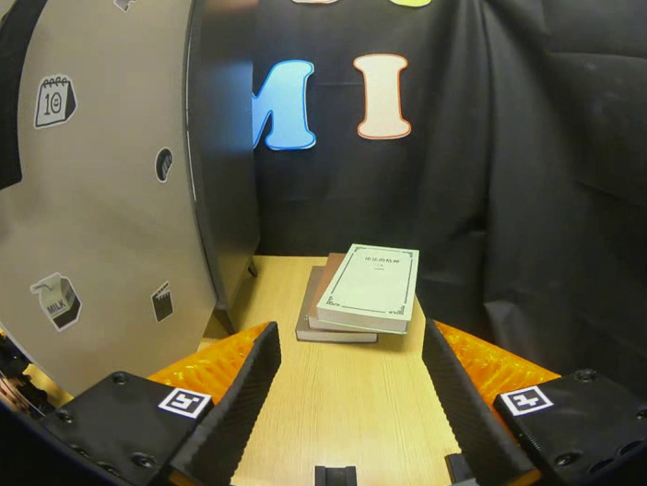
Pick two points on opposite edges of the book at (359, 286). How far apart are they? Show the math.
Real size ≈ 16.1 cm
Edges: (330, 284), (414, 292)
Apparent size = sqrt((414 - 330)^2 + (292 - 284)^2) = 84 px
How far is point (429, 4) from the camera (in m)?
0.698
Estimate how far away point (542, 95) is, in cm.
58.4
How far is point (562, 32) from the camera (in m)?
0.458
